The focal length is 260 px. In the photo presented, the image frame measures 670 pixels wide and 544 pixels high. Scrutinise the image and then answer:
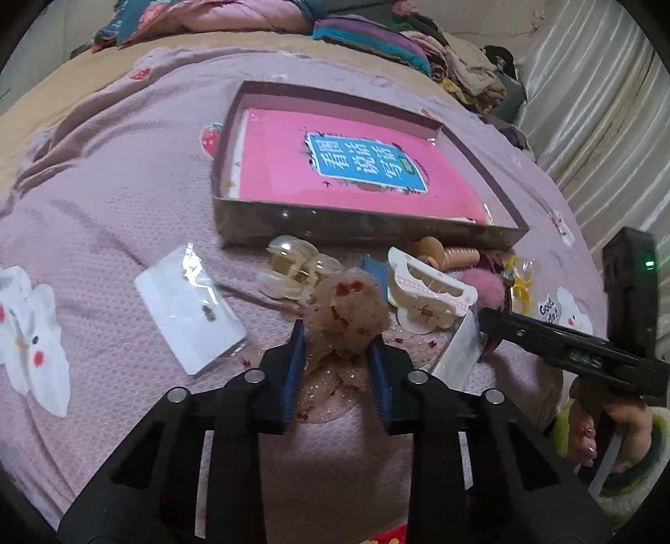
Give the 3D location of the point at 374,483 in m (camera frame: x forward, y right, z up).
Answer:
(0.101, 0.021, -0.116)

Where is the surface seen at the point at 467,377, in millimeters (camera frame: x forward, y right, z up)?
(145, 90, -75)

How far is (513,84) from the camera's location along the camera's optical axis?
4.025ft

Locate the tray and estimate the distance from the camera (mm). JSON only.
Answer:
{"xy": [365, 226], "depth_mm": 161}

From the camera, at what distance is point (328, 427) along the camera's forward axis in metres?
0.114

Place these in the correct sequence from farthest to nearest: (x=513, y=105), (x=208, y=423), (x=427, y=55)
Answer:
(x=513, y=105), (x=427, y=55), (x=208, y=423)

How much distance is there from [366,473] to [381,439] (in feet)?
0.072

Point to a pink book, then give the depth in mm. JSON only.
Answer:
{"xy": [335, 164], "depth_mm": 230}

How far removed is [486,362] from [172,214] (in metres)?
0.257

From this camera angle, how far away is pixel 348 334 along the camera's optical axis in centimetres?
10.8

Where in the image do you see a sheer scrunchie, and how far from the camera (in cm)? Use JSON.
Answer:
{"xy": [346, 309], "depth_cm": 10.5}

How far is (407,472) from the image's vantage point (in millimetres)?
107

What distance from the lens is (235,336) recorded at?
124mm

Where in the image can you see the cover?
(105,175)

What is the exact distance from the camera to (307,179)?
208 mm

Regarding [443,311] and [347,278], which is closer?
[347,278]

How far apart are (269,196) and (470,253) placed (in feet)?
0.574

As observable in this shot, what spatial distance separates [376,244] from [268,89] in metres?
0.238

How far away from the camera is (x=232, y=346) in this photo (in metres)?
0.121

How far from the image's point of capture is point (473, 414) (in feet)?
0.204

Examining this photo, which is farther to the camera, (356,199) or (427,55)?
(427,55)
